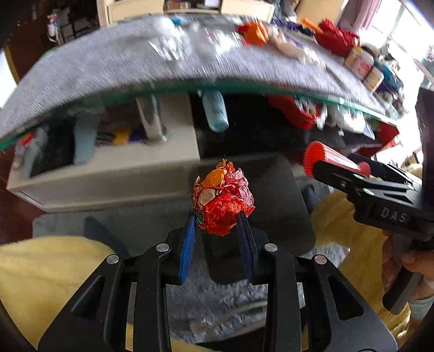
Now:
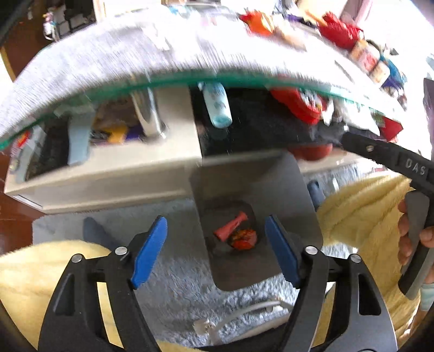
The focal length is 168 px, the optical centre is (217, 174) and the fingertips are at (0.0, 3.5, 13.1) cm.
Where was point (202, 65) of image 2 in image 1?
[201, 75]
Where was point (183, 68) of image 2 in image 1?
[184, 78]
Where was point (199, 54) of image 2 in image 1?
[199, 64]
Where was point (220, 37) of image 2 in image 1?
[217, 48]
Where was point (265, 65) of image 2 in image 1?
[260, 74]
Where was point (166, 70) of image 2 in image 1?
[169, 79]
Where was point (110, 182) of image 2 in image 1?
[113, 182]
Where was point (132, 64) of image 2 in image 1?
[140, 72]
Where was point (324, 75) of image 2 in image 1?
[317, 83]
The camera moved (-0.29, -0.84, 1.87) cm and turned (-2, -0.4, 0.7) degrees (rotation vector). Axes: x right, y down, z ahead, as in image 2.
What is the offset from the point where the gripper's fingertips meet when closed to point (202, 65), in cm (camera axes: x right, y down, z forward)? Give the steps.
Match in image 1: (201, 75)
Lens distortion: too large to triangulate
Depth ~ 12.0 cm
Right of the camera ~ -1.3 cm
Down from the camera ~ -9.2 cm
From the fingertips = (right, down, depth) - fingertips = (-1.3, -9.2, 12.0) - (0.0, 3.5, 13.1) = (-1.3, -12.7, -1.1) cm
Between the fingers? no
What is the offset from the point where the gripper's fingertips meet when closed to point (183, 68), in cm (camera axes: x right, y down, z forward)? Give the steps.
Match in image 1: (184, 78)
Lens distortion: too large to triangulate
Depth ~ 11.6 cm
Right of the camera ~ -2.8 cm
Down from the camera ~ -8.7 cm
From the fingertips = (right, down, depth) - fingertips = (-2.8, -8.7, 11.6) - (0.0, 3.5, 13.1) = (-2.8, -12.2, -1.5) cm
Between the fingers? no
